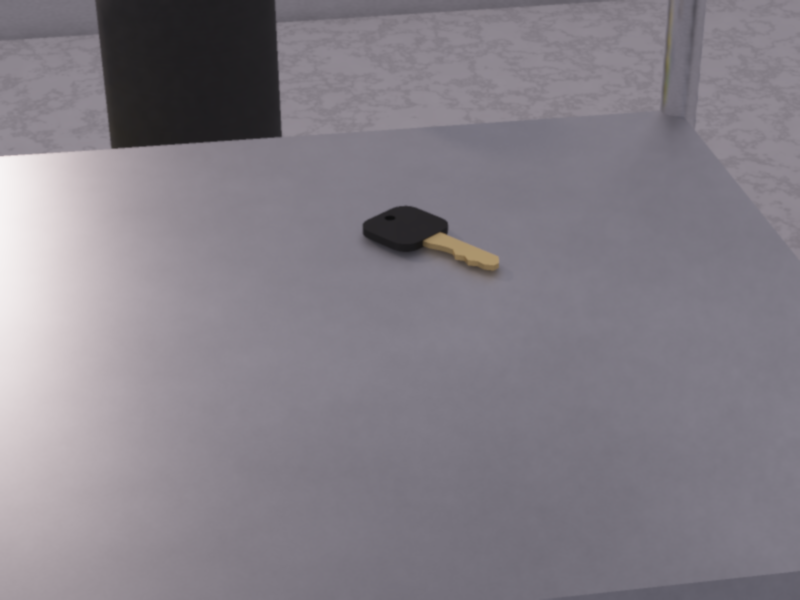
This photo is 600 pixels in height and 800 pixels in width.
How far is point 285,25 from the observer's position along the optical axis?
3745mm

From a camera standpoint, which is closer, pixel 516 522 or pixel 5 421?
pixel 516 522

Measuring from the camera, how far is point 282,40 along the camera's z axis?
11.994ft

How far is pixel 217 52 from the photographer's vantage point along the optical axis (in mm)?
753

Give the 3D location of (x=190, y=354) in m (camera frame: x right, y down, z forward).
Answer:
(-0.064, 0.017, 0.485)

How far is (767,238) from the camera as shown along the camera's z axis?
21.63 inches

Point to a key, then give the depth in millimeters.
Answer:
(421, 234), 548 millimeters

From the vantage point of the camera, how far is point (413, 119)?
10.630 feet

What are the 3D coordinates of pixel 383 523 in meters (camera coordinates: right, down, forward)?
(-0.004, 0.058, 0.411)

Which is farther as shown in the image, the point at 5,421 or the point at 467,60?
the point at 467,60

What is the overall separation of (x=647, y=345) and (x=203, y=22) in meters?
0.34

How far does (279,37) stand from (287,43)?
0.150ft

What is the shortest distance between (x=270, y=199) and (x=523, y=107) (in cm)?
275.1

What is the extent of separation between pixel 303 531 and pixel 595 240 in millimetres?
187

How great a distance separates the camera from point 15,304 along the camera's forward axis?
514 millimetres

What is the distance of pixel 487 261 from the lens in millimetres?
531

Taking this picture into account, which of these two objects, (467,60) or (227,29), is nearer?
(227,29)

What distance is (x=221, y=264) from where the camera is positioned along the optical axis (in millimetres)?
536
